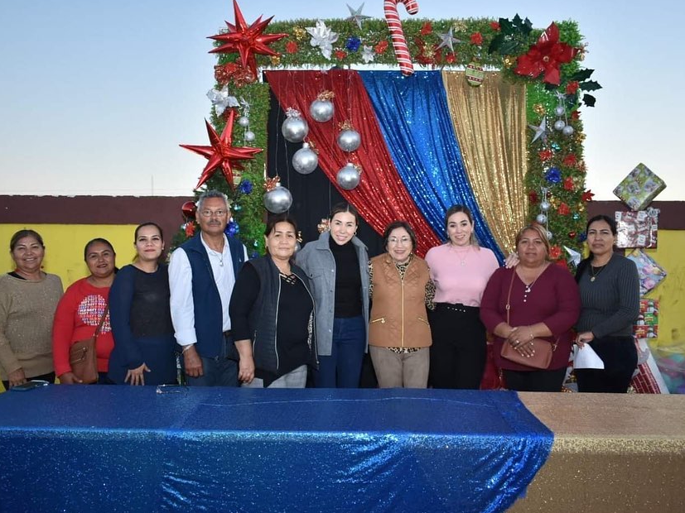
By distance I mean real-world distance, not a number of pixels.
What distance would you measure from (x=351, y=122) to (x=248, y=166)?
37.4 inches

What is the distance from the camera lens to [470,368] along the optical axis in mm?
3511

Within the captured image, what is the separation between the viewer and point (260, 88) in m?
4.83

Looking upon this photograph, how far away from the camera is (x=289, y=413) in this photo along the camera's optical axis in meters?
1.92

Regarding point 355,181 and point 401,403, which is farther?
point 355,181

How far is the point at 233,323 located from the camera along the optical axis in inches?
112

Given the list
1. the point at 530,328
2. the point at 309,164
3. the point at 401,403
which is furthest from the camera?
the point at 309,164

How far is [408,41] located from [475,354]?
9.02 feet

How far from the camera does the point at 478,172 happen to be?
4.86 metres

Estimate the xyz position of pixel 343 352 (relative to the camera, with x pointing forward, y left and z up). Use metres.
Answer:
(3.31, 0.00, -0.55)

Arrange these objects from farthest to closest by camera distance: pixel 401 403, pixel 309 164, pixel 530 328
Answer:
pixel 309 164 → pixel 530 328 → pixel 401 403

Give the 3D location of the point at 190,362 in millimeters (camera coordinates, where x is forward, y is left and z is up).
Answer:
(3017, 795, -558)

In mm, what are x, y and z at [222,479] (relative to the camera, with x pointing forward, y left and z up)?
(1736, 362, -673)

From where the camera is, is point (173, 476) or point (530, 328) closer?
point (173, 476)

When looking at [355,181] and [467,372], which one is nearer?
[467,372]

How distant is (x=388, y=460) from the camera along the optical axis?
1.72 m

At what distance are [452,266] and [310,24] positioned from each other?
99.8 inches

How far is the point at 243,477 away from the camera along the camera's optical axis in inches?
68.0

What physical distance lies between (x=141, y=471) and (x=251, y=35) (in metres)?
3.64

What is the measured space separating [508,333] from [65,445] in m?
2.29

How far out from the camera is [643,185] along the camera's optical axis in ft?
16.6

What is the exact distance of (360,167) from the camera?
487 cm

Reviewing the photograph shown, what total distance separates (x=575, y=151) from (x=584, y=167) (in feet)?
0.50
